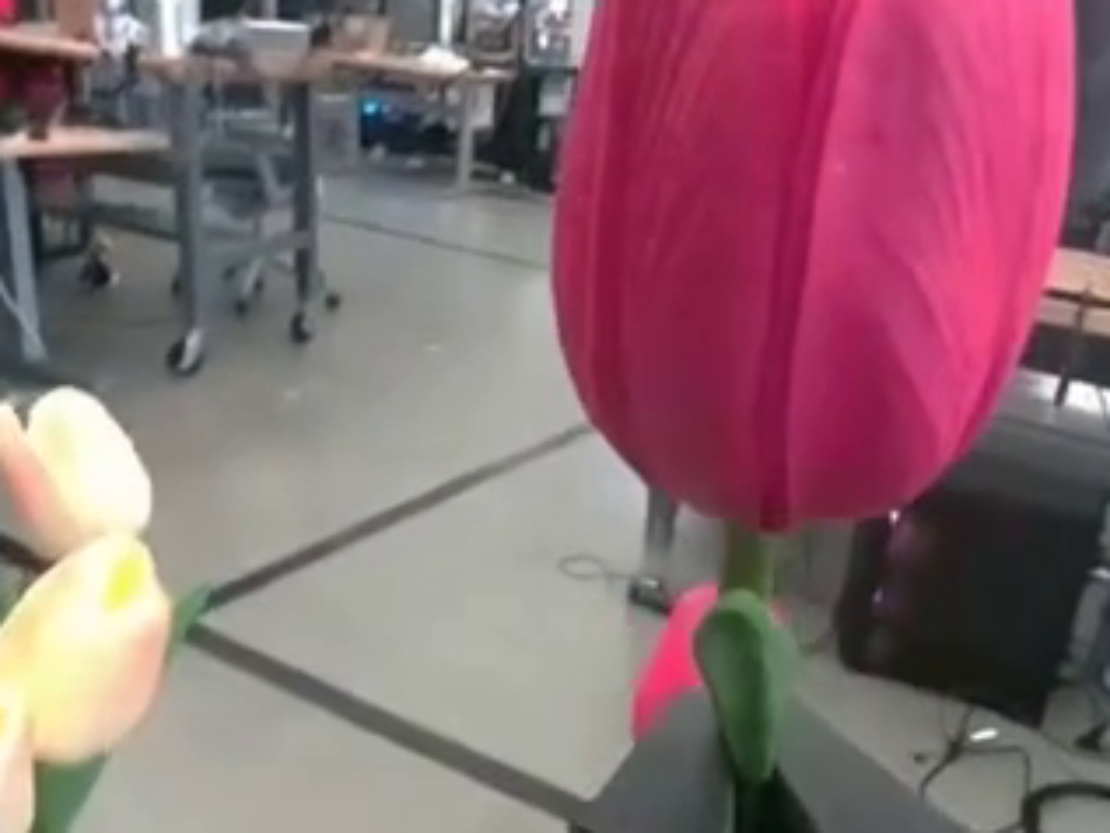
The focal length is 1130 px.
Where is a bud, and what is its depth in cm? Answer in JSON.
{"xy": [814, 183], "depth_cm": 7.9}
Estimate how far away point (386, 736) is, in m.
2.060
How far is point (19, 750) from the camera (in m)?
0.185
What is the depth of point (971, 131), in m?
0.080
